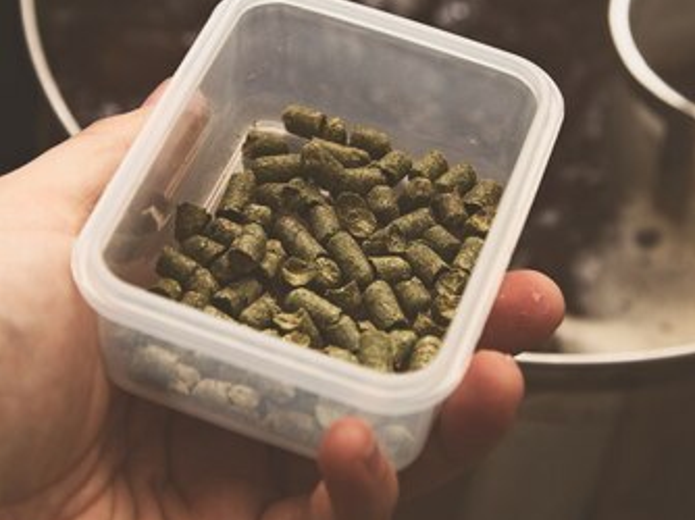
* **width of the square plastic tub in scene (mm):** 91
* **the pile of hop pellets grip opening (mm):** 72
